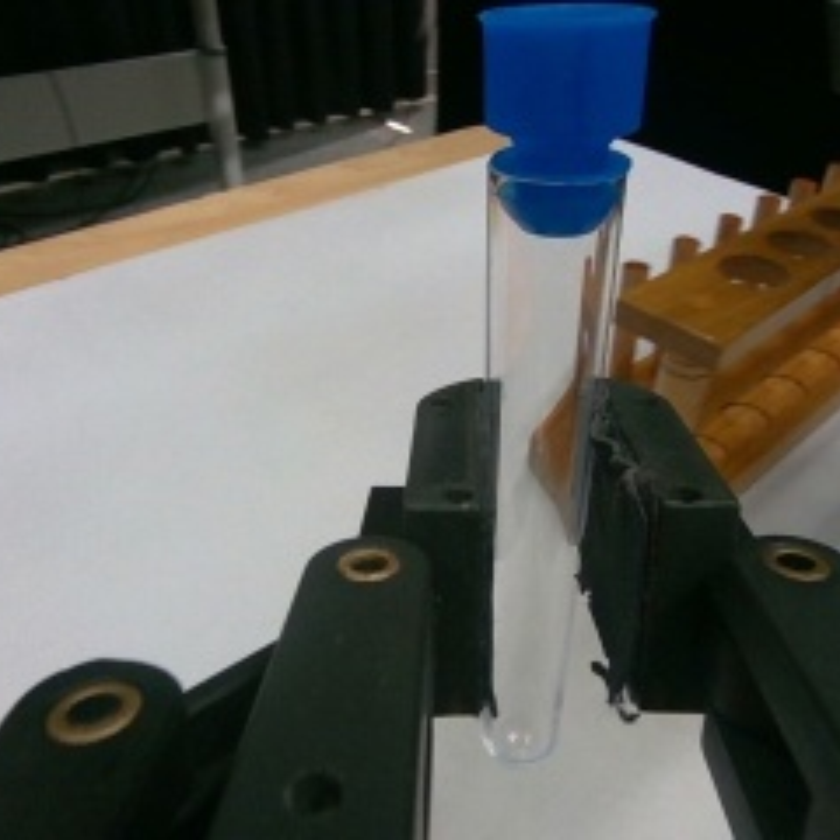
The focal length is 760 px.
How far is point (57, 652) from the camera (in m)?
0.214
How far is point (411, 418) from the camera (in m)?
0.304
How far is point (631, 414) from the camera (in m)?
0.092
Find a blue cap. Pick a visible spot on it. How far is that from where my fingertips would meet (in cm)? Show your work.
Where the fingertips would meet: at (535, 465), depth ≈ 11.2 cm
Blue cap: at (565, 47), depth ≈ 5.7 cm
Ahead = object depth − fingertip depth = 5.7 − 11.2 = -5.5 cm
Right of the fingertips ≈ -0.3 cm
Down from the fingertips ≈ -3.5 cm
Distance = √(ahead² + right² + down²) = √((-5.5)² + (-0.3)² + (-3.5)²) = 6.5 cm
